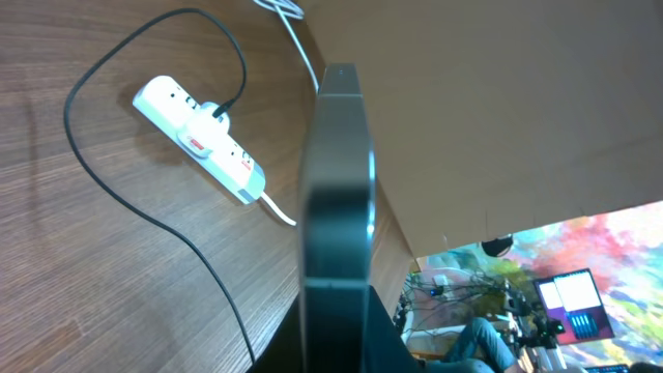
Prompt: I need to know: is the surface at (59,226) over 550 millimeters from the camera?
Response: No

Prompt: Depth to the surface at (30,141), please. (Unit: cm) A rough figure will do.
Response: I'd estimate 31 centimeters.

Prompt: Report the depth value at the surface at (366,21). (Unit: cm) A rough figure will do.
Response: 84 centimeters from the camera.

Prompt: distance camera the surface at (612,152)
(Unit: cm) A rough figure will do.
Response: I'd estimate 75 centimeters.

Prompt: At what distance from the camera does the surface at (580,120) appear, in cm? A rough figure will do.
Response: It's 75 centimeters away.

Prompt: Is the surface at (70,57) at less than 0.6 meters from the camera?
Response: Yes

